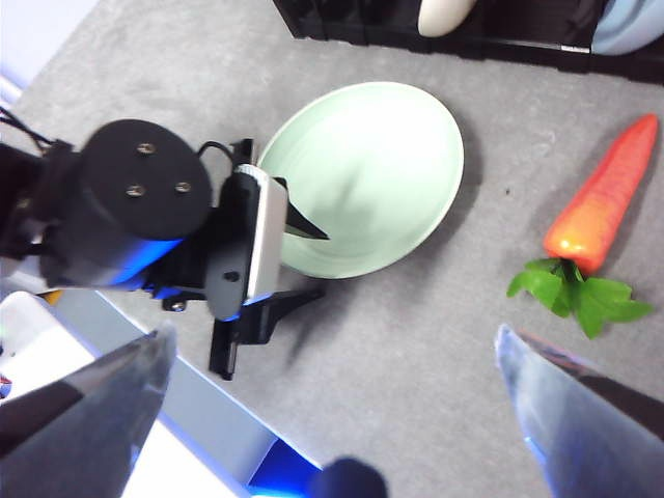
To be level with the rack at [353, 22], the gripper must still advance 16.9 inches.
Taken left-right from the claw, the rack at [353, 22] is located 0.6 inches to the right.
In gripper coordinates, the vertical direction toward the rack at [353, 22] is up.
